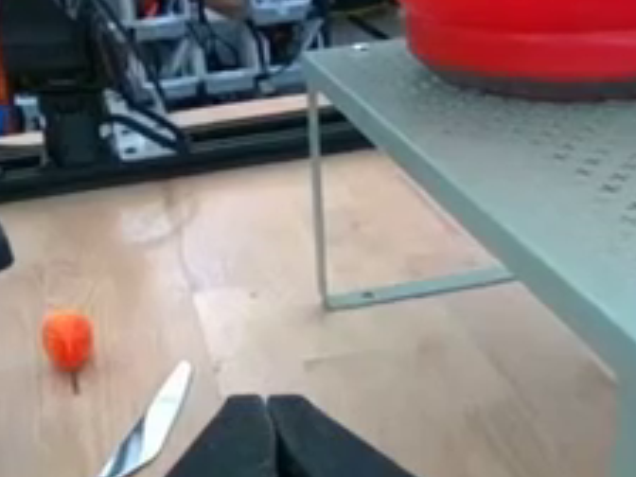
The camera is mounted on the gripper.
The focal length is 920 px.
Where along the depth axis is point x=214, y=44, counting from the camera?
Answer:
From the lens, point x=214, y=44 is about 246.6 cm away.
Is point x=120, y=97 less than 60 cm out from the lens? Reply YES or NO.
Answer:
NO
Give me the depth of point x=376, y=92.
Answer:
From where the picture was taken, point x=376, y=92 is about 41.7 cm away.
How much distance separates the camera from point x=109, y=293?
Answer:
Point x=109, y=293 sits 57.9 cm from the camera.
